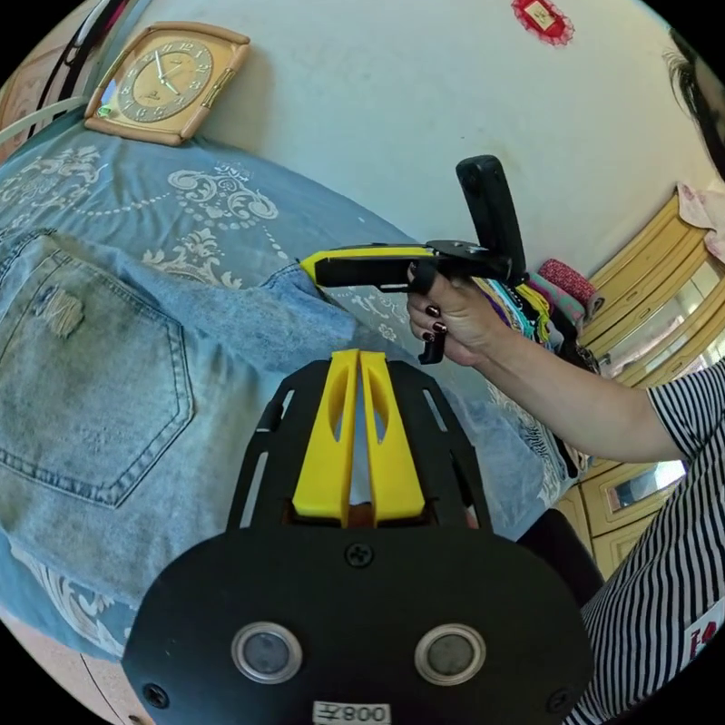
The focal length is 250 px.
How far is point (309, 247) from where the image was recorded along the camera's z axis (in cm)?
57.5

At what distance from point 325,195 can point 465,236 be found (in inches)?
29.58

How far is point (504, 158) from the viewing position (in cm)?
81.9

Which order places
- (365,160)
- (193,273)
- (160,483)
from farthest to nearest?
(365,160) → (193,273) → (160,483)

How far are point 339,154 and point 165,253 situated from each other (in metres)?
0.81

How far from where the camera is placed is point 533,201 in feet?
3.28

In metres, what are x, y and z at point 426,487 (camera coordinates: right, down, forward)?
(0.018, 0.036, 0.067)

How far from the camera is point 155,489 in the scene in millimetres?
168

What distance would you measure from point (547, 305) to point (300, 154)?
1.19 metres

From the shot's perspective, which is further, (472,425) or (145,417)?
(472,425)

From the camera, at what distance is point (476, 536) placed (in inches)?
1.94

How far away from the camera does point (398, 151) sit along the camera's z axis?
2.634ft

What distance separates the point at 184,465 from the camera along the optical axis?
19.8 centimetres

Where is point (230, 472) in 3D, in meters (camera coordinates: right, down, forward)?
(-0.134, 0.112, 0.225)

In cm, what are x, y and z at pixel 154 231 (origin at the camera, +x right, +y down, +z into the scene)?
(-37.2, -23.5, 32.7)

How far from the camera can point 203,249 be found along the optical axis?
0.38m

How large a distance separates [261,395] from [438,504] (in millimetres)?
272

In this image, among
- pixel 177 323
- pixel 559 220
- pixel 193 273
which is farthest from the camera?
pixel 559 220

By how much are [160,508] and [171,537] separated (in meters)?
0.03

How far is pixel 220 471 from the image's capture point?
0.22 meters

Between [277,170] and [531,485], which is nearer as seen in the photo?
[531,485]

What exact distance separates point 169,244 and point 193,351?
0.808 feet

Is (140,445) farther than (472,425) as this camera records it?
No
